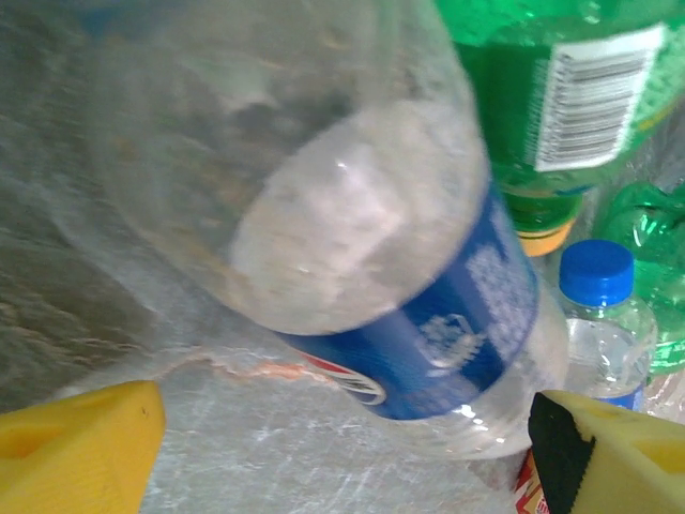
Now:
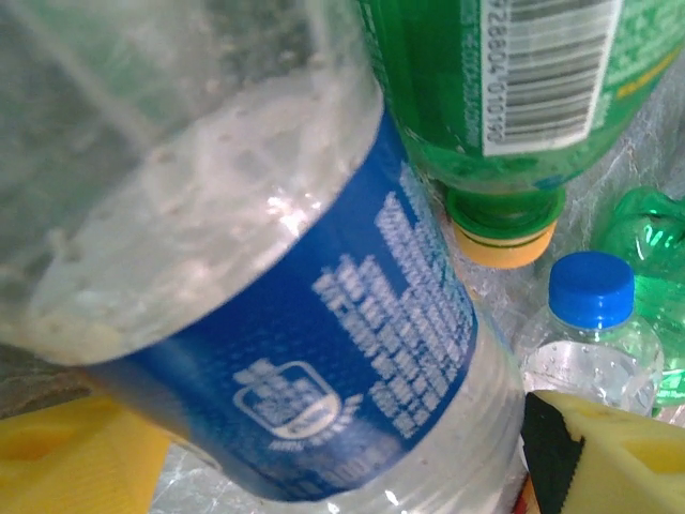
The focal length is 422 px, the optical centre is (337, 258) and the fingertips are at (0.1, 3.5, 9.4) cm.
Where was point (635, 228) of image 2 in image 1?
[632, 218]
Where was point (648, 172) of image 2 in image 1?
[642, 168]
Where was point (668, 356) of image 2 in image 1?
[660, 330]
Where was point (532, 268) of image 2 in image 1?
[544, 255]
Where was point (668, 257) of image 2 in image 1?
[660, 243]
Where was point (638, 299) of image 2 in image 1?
[635, 280]
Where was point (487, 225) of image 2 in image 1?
[519, 220]
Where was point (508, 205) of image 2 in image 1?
[540, 205]
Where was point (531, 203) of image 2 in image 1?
[558, 203]
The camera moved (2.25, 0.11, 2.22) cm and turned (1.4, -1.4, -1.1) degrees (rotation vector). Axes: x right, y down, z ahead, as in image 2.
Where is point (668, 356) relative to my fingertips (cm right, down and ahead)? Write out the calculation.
Same point in image 1: (660, 330)
Lens distortion: small
Without the rotation = (660, 330) rotated by (-1.4, 1.4, 1.1) degrees = (677, 349)
Shift in x = 677 - 668 = 9 px, too small to triangulate
Depth: about 20.1 cm
Right of the camera: about 16.0 cm
Down from the camera: about 4.7 cm
From the fingertips = (right, down, depth) - fingertips = (16.0, 4.7, 20.1) - (0.1, 3.5, 9.4) = (15.9, 1.2, 10.7) cm
If I closed now, would that point be between the fingertips? no
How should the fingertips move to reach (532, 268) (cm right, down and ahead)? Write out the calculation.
Same point in image 1: (544, 255)
Lens distortion: small
Without the rotation = (544, 255) rotated by (-1.4, 1.4, 1.1) degrees = (557, 269)
Shift in x = 557 - 532 = 25 px
Pixels from centre = 557 - 337 = 220 px
Depth = (focal length * move right - pixels from centre * move ahead) / shift = (422 * 2.25 - 220 * 2.22) / 25 = (949.5 - 488.4) / 25 = 461.1 / 25 = 18.4 cm
Right of the camera = (x - centre x) * depth / focal length = (532 - 337) * 18.4 / 422 = 8.5 cm
Down from the camera = (y - centre y) * depth / focal length = (268 - 258) * 18.4 / 422 = 0.4 cm
From the fingertips = (right, down, depth) - fingertips = (8.5, 0.4, 18.4) - (0.1, 3.5, 9.4) = (8.4, -3.1, 9.0) cm
If I closed now, would that point be between the fingertips? no
